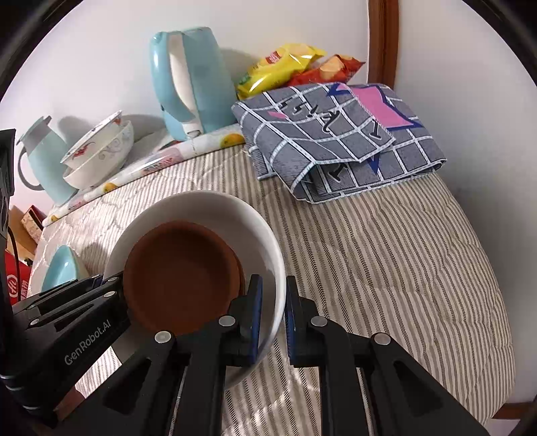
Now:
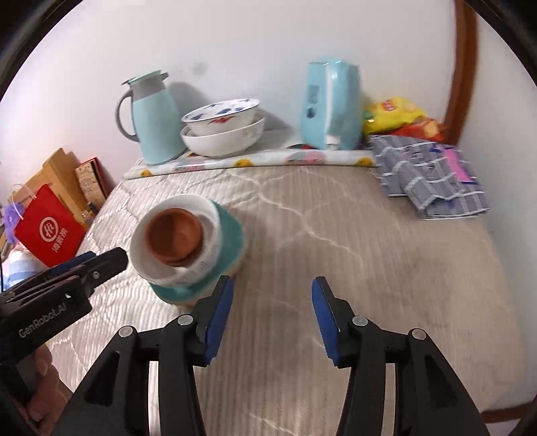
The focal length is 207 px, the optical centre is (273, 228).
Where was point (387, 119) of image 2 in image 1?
[268, 75]
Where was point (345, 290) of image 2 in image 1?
hidden
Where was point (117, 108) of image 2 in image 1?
[18, 167]
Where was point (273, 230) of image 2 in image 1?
hidden
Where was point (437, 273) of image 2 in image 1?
[330, 298]
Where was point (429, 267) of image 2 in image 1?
[312, 288]
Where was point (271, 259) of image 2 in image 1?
hidden
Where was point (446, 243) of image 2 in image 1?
[359, 235]
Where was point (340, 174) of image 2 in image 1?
[200, 166]
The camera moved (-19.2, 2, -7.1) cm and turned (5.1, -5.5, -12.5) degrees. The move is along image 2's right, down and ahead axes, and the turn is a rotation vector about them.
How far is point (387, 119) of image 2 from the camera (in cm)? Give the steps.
In image 1: (268, 75)
Lens distortion: too large to triangulate
Depth by eye ≈ 38.4 cm
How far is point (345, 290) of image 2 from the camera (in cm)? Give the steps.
In image 1: hidden, so can't triangulate
Depth by eye ≈ 23.4 cm
